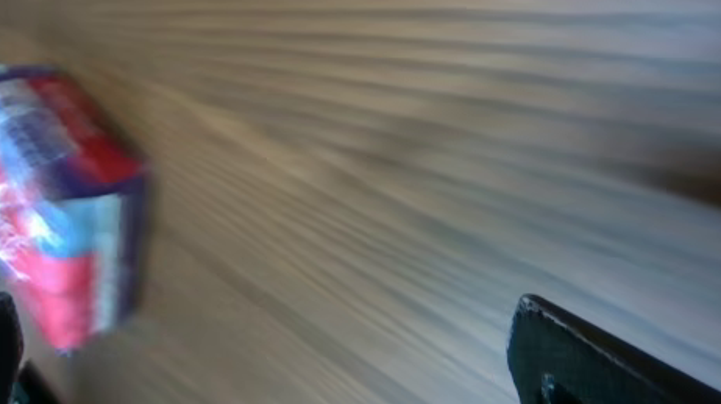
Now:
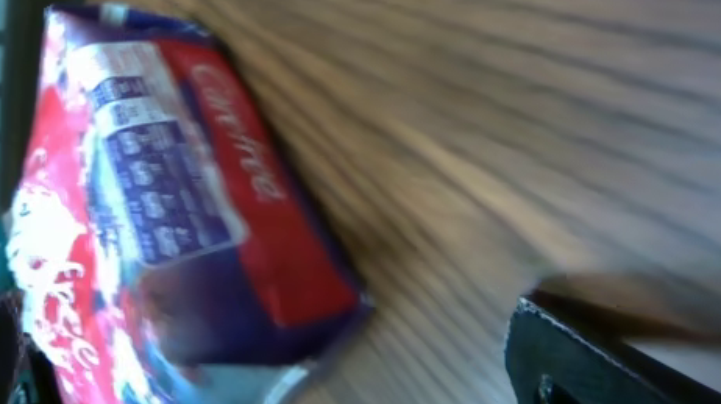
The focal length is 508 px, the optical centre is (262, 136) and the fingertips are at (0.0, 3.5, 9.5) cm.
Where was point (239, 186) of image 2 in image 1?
[75, 131]
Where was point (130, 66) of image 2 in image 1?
[10, 91]
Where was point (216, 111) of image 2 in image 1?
[61, 102]
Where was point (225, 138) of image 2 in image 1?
[67, 113]
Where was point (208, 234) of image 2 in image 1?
[62, 152]
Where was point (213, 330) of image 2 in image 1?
[70, 188]
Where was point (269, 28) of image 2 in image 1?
[94, 60]
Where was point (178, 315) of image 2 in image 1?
[51, 185]
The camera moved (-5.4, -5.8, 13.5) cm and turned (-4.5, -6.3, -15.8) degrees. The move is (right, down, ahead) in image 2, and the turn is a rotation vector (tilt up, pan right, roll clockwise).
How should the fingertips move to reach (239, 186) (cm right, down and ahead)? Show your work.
Match in image 1: (75, 131)
Lens distortion: small
Corrected for the turn = (75, 131) rotated by (4.5, 6.3, 15.8) degrees = (148, 50)
Disparity in y = 50 - 186 = -136 px
Pixels from centre = 50 - 136 = -86 px
Depth = (focal length * move down - pixels from centre * move ahead) / disparity = (508 * (-5.8) - (-86) * 13.5) / (-136) = (-2946.4 - (-1161)) / (-136) = -1785.4 / (-136) = 13.1 cm
Right of the camera = (x - centre x) * depth / focal length = (239 - 262) * 13.1 / 508 = -0.6 cm
Down from the camera = (y - centre y) * depth / focal length = (186 - 136) * 13.1 / 508 = 1.3 cm
Offset = (right, down, depth) - fingertips = (-0.6, 1.3, 13.1) - (0.0, 3.5, 9.5) = (-0.6, -2.2, 3.6) cm
Is that point where the fingertips would close? no
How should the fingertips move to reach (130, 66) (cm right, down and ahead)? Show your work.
Match in image 1: (10, 91)
Lens distortion: small
Corrected for the turn = (10, 91) rotated by (4.5, 6.3, 15.8) degrees = (99, -4)
Disparity in y = -4 - 66 = -70 px
Pixels from centre = -4 - 136 = -140 px
Depth = (focal length * move down - pixels from centre * move ahead) / disparity = (508 * (-5.8) - (-140) * 13.5) / (-70) = (-2946.4 - (-1890)) / (-70) = -1056.4 / (-70) = 15.1 cm
Right of the camera = (x - centre x) * depth / focal length = (130 - 262) * 15.1 / 508 = -3.9 cm
Down from the camera = (y - centre y) * depth / focal length = (66 - 136) * 15.1 / 508 = -2.1 cm
Offset = (right, down, depth) - fingertips = (-3.9, -2.1, 15.1) - (0.0, 3.5, 9.5) = (-3.9, -5.6, 5.6) cm
Is that point where the fingertips would close? no
